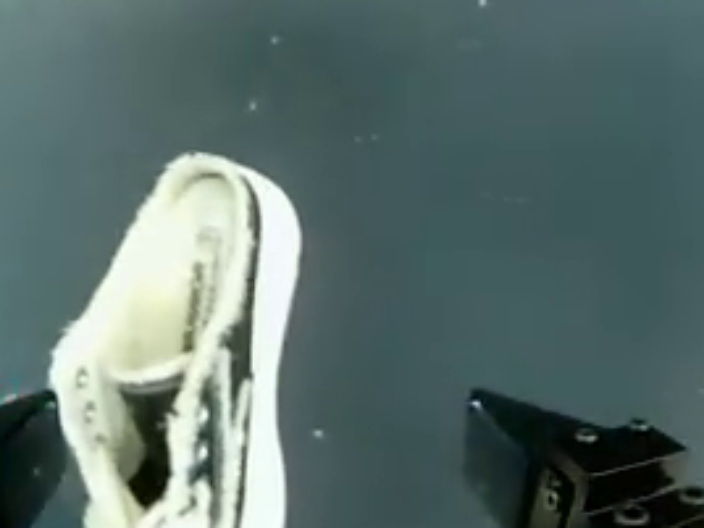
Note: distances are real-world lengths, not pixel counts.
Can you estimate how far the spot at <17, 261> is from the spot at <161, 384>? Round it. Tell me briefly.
About 0.22 meters apart.
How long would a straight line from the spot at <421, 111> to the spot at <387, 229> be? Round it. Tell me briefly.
roughly 0.06 meters
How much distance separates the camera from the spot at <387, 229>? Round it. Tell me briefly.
Depth: 0.28 meters.
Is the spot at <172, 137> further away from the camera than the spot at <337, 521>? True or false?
true
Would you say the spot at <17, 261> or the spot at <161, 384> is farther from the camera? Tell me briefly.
The spot at <17, 261>.
